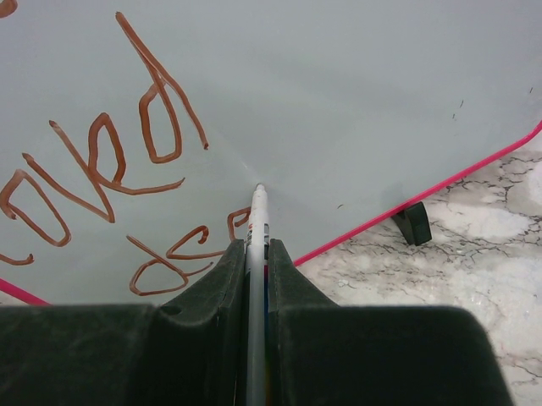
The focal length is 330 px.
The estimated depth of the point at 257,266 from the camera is 12.0 centimetres.
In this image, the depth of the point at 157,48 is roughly 13.1 centimetres.
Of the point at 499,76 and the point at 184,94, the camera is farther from the point at 499,76.
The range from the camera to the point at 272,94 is 15.8 centimetres.
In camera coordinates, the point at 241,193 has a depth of 19.0 centimetres.
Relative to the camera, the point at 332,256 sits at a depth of 26.1 centimetres.
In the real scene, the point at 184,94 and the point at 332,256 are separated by 16.9 centimetres, point to point.
